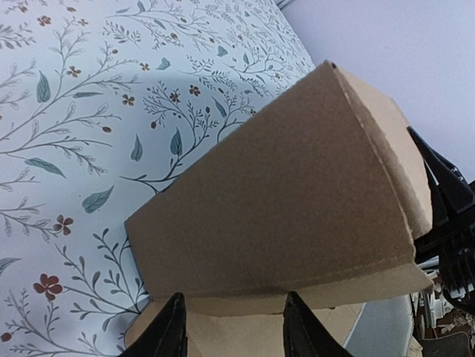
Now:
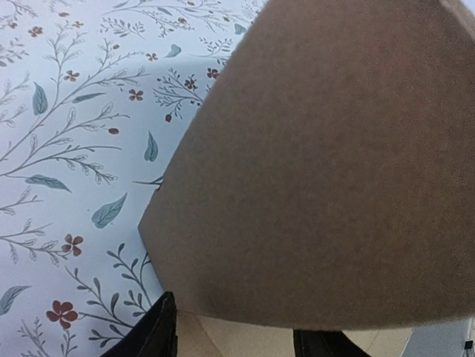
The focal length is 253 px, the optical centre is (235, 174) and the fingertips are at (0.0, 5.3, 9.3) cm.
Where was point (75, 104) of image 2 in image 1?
[75, 99]
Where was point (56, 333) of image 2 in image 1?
[41, 304]
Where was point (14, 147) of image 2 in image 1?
[16, 129]
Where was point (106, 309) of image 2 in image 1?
[88, 285]
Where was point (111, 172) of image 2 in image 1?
[102, 165]
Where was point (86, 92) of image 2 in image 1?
[85, 90]
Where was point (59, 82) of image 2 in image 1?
[62, 76]
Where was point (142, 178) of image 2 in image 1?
[128, 174]
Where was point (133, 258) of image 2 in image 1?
[114, 242]
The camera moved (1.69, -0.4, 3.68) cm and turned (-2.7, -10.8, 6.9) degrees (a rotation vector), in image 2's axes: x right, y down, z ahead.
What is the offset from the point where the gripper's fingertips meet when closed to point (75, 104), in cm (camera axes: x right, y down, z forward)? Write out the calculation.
Match in image 1: (75, 99)
Lens distortion: noticeable, but triangulation still works here
Without the rotation = (75, 99) rotated by (2.7, 10.8, -6.9) degrees = (126, 109)
Shift in x = 126 - 75 = 51 px
Pixels from centre = 126 - 235 = -109 px
Depth = (focal length × move right - pixels from centre × move ahead) / shift = (253 × 1.69 - (-109) × 3.68) / 51 = (427.57 - (-401.12)) / 51 = 828.69 / 51 = 16.2 cm
Right of the camera ≈ -12.2 cm
Down from the camera ≈ -5.4 cm
From the fingertips = (right, down, depth) - fingertips = (-12.2, -5.4, 16.2) - (0.0, 5.3, 9.3) = (-12.2, -10.7, 6.9) cm
Would the fingertips close on that exact spot? no
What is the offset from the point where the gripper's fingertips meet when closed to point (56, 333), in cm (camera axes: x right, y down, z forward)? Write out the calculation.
Match in image 1: (41, 304)
Lens distortion: too large to triangulate
Estimated depth ≈ 10.9 cm
Right of the camera ≈ -11.1 cm
Down from the camera ≈ 9.9 cm
From the fingertips = (right, down, depth) - fingertips = (-11.1, 9.9, 10.9) - (0.0, 5.3, 9.3) = (-11.1, 4.6, 1.6) cm
Would the fingertips close on that exact spot? no
